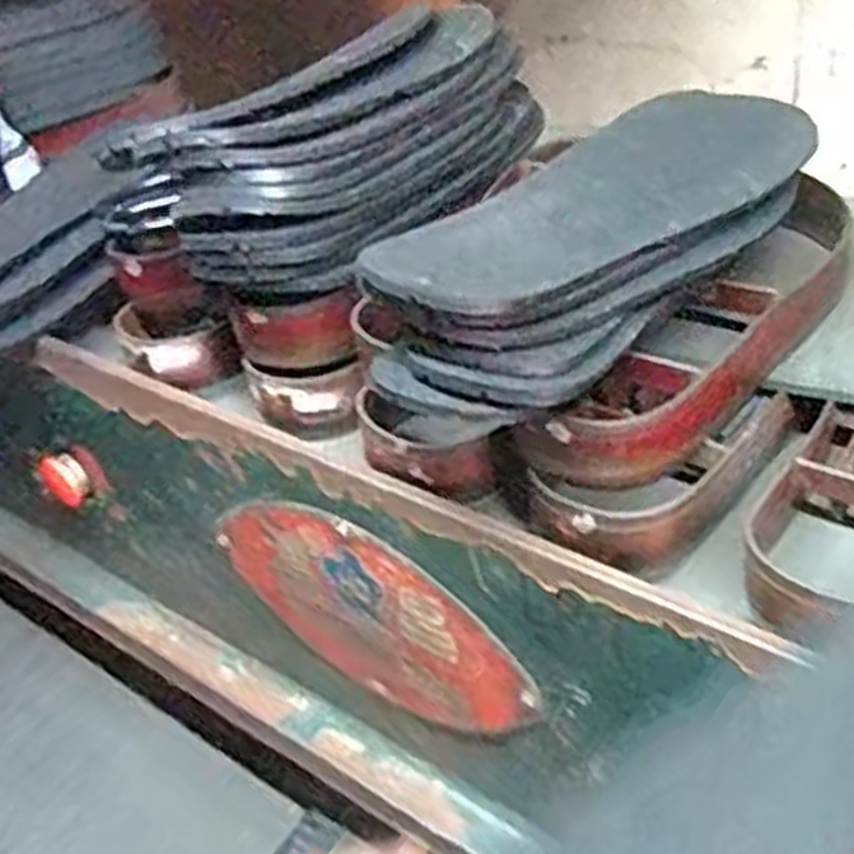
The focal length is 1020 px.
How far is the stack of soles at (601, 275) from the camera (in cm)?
52.5
